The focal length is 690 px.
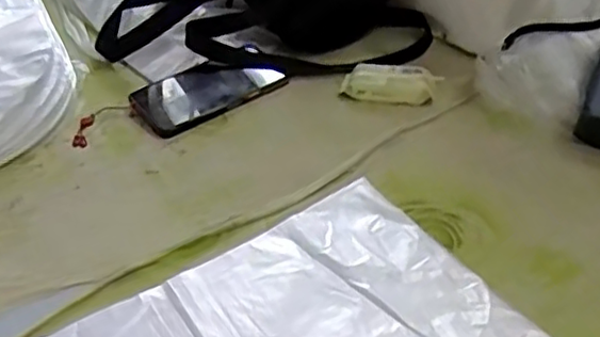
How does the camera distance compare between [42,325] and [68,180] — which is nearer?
[42,325]

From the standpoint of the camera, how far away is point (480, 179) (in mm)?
625

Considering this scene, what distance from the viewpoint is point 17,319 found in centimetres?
52.0

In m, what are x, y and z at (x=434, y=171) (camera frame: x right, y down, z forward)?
(0.119, 0.002, 0.634)

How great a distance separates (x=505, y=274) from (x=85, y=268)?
1.094 feet

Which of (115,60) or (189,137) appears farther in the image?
(115,60)

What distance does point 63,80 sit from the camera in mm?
757

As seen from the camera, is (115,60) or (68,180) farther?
(115,60)

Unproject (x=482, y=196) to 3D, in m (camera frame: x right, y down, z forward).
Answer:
(0.155, 0.024, 0.610)

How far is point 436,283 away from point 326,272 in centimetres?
8.2

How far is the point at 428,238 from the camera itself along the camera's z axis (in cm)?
56.8

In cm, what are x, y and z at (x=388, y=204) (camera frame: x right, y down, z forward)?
(7.4, 3.0, 59.7)

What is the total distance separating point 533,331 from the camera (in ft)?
1.625

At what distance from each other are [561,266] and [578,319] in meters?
0.051

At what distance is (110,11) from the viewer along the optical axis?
2.873 ft

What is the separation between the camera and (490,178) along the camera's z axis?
0.625 meters

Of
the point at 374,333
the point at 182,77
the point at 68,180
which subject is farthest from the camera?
the point at 182,77

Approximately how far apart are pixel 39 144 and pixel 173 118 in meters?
0.139

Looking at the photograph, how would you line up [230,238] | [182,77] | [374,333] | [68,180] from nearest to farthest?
1. [374,333]
2. [230,238]
3. [68,180]
4. [182,77]

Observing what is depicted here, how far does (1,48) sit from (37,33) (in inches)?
2.11

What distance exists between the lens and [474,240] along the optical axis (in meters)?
0.578

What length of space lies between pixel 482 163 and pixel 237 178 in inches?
8.79

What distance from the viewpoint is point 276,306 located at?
517 millimetres
